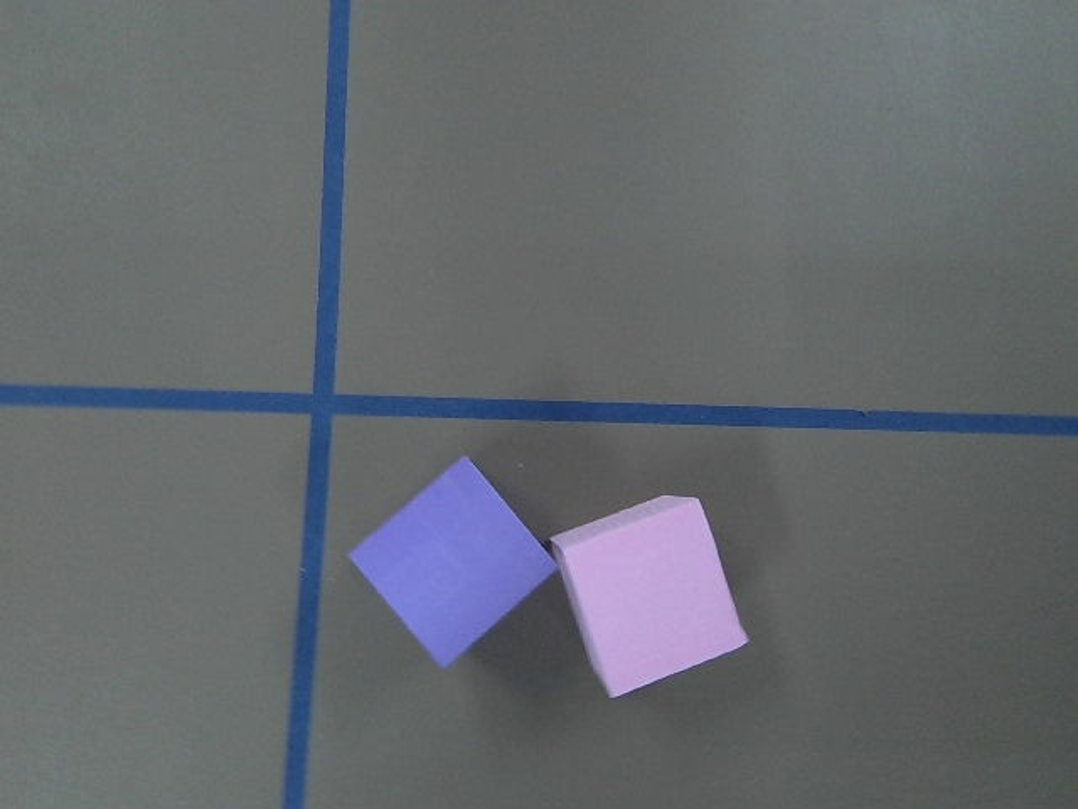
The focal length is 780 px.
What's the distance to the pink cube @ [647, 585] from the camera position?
282 millimeters
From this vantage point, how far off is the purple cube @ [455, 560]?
284 millimeters
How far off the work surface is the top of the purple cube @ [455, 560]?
67 millimeters
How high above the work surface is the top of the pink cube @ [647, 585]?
74 millimeters
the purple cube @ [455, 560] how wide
55 millimeters
